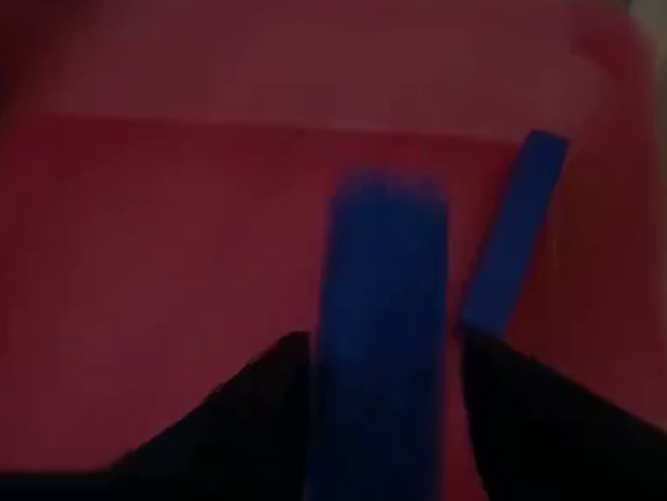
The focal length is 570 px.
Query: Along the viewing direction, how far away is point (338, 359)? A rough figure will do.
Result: 95 mm
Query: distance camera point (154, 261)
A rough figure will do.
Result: 221 mm
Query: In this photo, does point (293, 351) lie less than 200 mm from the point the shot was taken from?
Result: yes
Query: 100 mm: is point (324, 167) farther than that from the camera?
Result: yes
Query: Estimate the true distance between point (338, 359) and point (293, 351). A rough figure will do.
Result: 8 mm
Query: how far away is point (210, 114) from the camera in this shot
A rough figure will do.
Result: 239 mm
